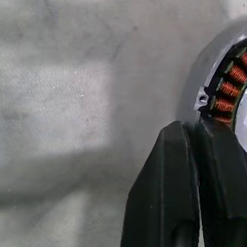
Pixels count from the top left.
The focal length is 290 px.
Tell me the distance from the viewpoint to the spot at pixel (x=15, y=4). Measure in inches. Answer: Around 4 in.
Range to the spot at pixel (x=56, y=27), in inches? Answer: Around 4 in.
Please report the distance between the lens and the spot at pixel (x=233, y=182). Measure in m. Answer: Around 0.06 m.
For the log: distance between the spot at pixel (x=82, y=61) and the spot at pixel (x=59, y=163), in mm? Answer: Around 36 mm.
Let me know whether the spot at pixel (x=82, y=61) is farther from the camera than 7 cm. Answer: Yes.
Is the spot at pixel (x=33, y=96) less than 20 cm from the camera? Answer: Yes.
